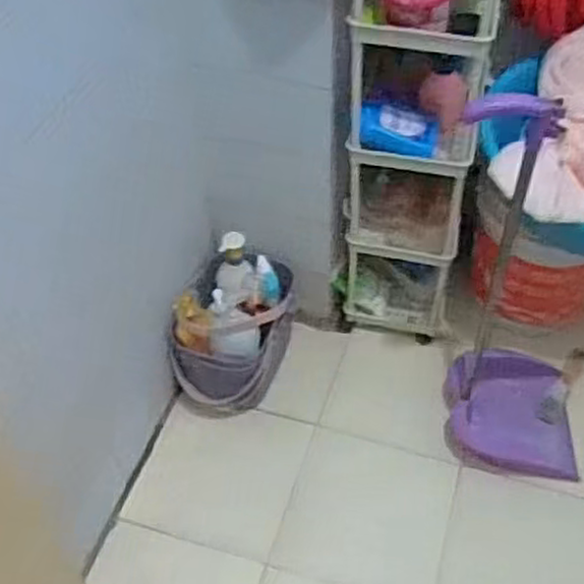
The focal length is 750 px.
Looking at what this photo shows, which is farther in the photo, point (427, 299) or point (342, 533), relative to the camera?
point (427, 299)

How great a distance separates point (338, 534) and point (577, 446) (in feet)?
1.705

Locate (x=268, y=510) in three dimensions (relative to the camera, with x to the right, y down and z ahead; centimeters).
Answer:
(-4.4, 40.4, 138.5)

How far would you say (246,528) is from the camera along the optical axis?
1.373 m

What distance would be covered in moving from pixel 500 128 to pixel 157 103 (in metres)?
0.570

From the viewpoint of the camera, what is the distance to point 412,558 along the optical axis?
1.346 metres

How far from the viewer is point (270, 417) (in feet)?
4.832

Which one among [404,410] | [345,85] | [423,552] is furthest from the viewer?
[404,410]

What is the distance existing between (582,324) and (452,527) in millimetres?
552

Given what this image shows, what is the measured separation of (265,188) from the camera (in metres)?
1.598

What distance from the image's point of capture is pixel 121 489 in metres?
1.384

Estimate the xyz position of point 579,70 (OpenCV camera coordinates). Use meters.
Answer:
(0.504, -0.388, 1.310)

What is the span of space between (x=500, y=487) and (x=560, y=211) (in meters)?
0.577

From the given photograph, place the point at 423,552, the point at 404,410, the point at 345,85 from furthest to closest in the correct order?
the point at 404,410, the point at 423,552, the point at 345,85

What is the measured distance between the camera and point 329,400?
1577 millimetres

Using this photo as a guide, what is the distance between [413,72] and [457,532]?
83.4cm

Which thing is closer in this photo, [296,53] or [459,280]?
[296,53]

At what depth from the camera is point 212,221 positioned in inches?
62.03

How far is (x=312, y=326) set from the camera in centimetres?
166.6

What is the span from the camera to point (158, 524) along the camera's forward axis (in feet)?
4.555

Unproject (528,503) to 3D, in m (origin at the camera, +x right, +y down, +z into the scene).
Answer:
(0.455, 0.406, 1.414)

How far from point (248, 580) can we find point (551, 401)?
27.27 inches
